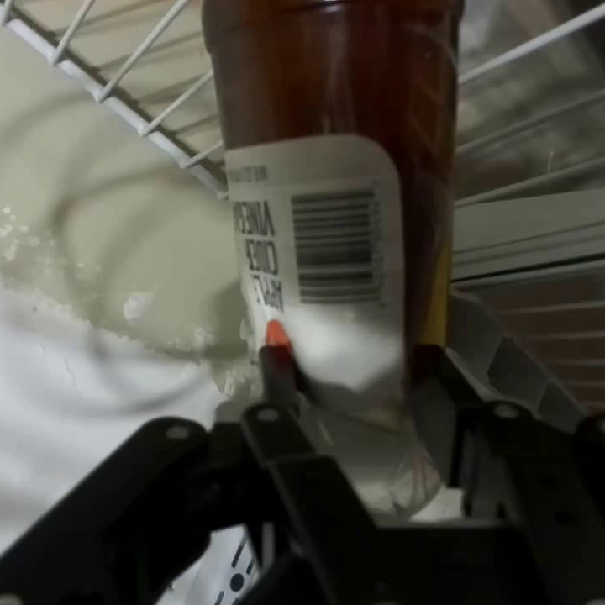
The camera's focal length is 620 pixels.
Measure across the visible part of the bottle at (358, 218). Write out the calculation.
Real span: about 5.7 cm
Opposite edges: (234, 218), (451, 218)
Span in pixels = 451 - 234 = 217 px
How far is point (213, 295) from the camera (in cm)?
34.1
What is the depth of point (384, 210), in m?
0.15
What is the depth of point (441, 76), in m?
0.15
